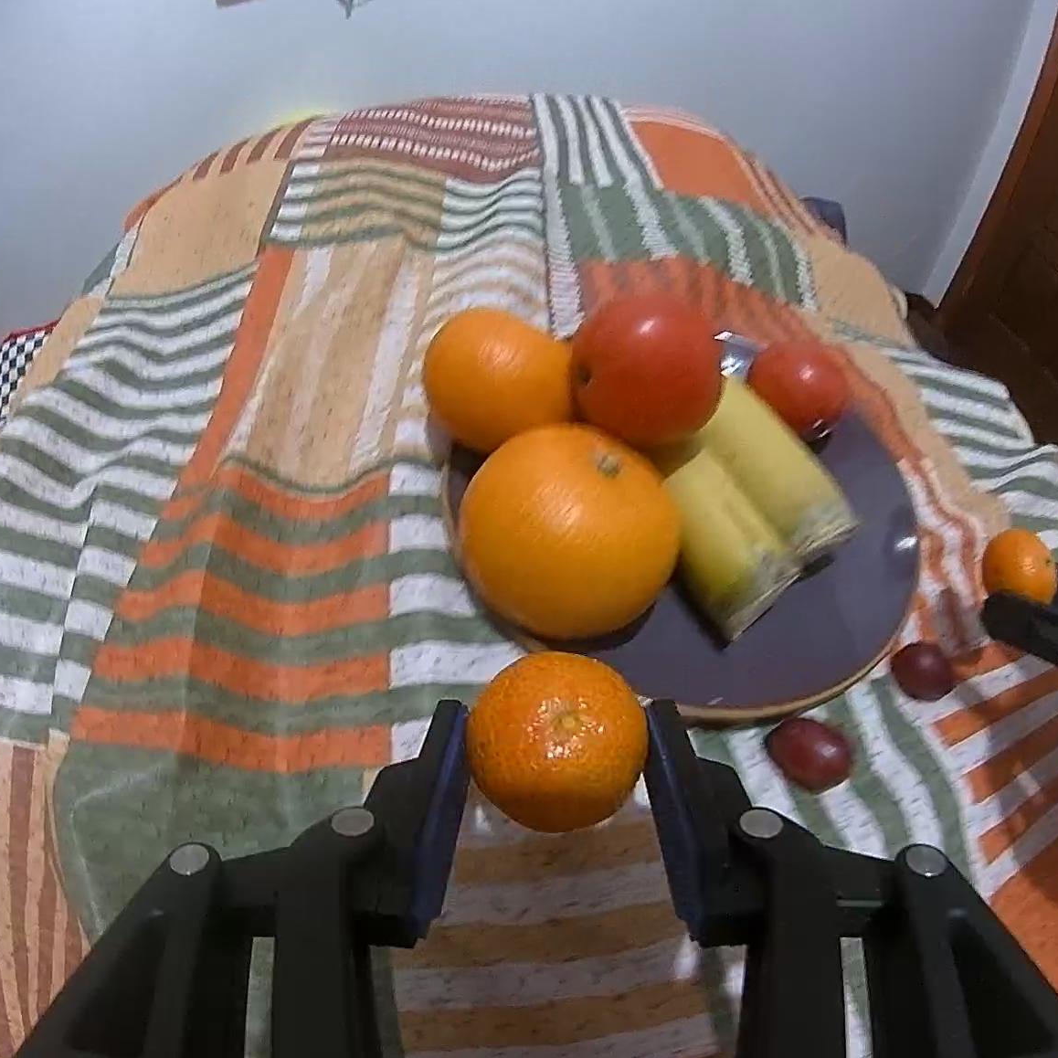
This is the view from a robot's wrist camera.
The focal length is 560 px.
In the image, which direction should the mandarin located at column 555, row 740 be nudged to increase its distance from the smaller tomato located at column 798, row 386, right or left?
A) left
B) right
A
In a Cartesian frame with y pointing up over the image, would subtracting the y of the smaller tomato located at column 798, row 386 from the y of the mandarin located at column 555, row 740 give a positive or negative number?
A) positive
B) negative
B
If a level laser beam moves upward across the image from its bottom, which of the mandarin located at column 555, row 740 or the smaller tomato located at column 798, row 386 does it cross first?
A) the mandarin
B) the smaller tomato
A
If a torch held at the camera lights two identical objects, which ends up lit more weakly, the big tomato located at column 648, row 367 or the mandarin located at column 555, row 740?
A) the big tomato
B) the mandarin
A
